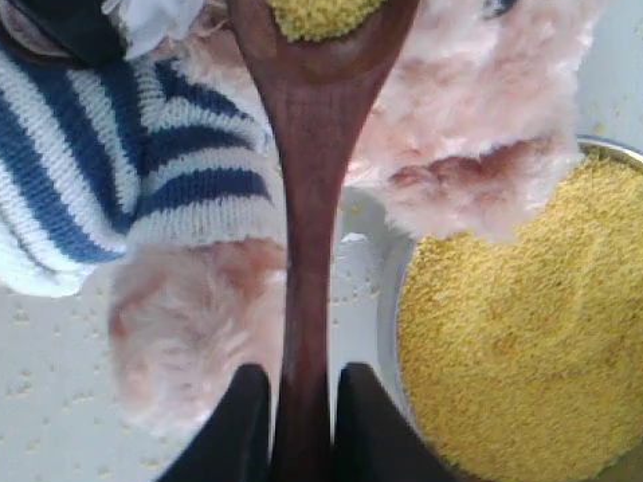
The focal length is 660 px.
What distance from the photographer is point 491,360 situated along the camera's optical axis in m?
0.262

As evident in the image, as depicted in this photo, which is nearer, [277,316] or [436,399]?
[277,316]

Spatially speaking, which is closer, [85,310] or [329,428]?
[329,428]

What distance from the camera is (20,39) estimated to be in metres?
0.149

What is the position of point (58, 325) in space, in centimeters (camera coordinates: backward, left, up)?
(-26.8, 10.7, -3.4)

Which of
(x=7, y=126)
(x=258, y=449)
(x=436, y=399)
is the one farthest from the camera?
(x=436, y=399)

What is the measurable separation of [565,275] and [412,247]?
7.4cm

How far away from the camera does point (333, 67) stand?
0.341 feet

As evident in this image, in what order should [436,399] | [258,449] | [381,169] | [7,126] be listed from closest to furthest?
[258,449]
[7,126]
[381,169]
[436,399]

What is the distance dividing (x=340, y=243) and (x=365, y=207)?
0.020 meters

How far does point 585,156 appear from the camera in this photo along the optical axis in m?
0.251

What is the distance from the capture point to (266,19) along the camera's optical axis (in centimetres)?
10.3

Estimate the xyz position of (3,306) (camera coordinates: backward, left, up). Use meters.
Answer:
(-0.264, 0.127, -0.026)

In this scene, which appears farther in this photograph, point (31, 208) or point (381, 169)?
point (381, 169)

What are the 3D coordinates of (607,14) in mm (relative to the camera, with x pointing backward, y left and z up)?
(-320, -136, 108)

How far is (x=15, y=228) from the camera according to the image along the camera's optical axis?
0.156 metres

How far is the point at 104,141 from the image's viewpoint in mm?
160

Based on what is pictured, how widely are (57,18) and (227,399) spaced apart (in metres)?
0.092

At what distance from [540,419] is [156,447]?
0.512 ft

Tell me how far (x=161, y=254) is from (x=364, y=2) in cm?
8.2

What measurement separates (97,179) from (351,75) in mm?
83

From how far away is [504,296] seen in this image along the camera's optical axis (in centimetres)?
26.5

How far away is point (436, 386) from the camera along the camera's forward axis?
0.831ft
